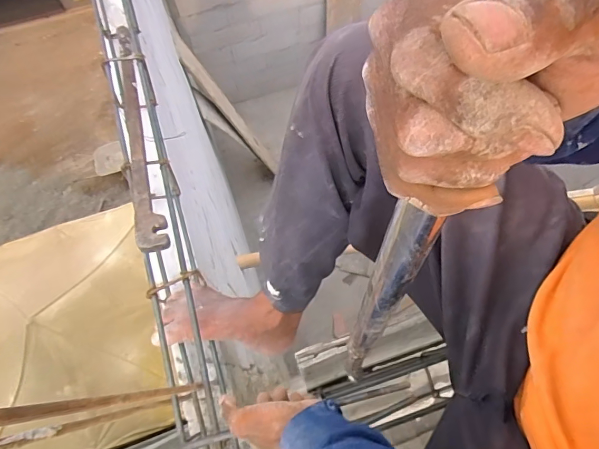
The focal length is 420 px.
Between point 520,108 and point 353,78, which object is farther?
point 353,78

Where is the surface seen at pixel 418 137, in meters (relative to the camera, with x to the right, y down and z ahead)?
(0.036, -0.027, 0.127)

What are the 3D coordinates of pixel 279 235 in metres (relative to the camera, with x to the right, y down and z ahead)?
(-0.025, 0.014, 0.508)

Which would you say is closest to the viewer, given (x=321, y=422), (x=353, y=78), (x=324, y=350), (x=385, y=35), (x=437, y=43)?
(x=437, y=43)

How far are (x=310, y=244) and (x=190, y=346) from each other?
12.32 inches

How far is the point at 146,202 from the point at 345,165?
27.5cm

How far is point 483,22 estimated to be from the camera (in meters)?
0.090

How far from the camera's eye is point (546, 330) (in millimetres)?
332

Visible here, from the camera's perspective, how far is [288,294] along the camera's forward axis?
561mm

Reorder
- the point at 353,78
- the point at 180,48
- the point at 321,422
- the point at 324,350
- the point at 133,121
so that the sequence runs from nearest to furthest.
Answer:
the point at 353,78 < the point at 321,422 < the point at 324,350 < the point at 133,121 < the point at 180,48

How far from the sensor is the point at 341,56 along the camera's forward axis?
0.346m

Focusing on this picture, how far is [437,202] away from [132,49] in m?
0.852

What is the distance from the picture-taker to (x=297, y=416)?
407mm

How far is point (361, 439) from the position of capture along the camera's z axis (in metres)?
0.361

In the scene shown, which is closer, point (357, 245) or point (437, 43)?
point (437, 43)

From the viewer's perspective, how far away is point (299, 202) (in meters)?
0.462

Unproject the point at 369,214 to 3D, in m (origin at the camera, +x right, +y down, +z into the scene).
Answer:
(0.066, -0.010, 0.392)

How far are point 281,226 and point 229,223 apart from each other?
206.8 cm

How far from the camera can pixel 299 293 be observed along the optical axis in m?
0.558

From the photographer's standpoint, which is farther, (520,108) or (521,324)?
(521,324)

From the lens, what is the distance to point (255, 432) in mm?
417

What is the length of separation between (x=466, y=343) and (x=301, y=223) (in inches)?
8.21

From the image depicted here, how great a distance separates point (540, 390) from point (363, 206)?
0.205 meters
